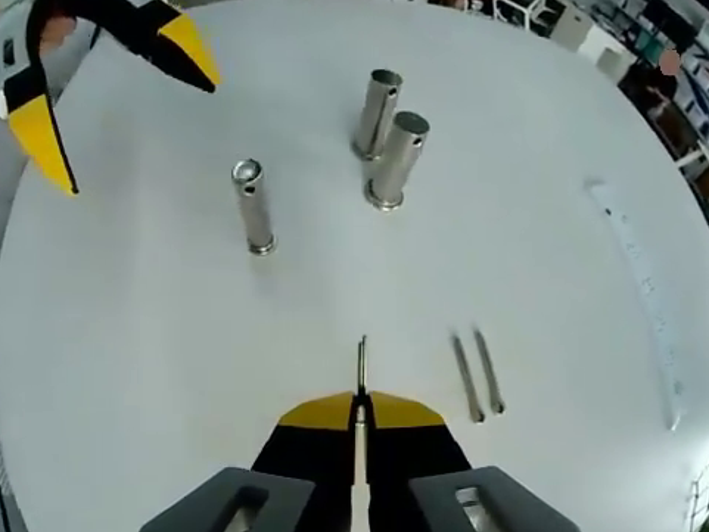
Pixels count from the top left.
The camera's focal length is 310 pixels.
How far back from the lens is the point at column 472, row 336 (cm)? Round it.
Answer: 18 centimeters
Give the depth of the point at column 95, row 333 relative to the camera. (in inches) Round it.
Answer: 5 inches
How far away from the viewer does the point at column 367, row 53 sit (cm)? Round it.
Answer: 29 centimeters
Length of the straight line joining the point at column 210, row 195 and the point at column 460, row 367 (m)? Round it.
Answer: 0.19 meters
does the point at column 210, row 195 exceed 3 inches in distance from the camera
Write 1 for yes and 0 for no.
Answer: 1
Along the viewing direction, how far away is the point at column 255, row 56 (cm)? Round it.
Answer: 26 centimeters
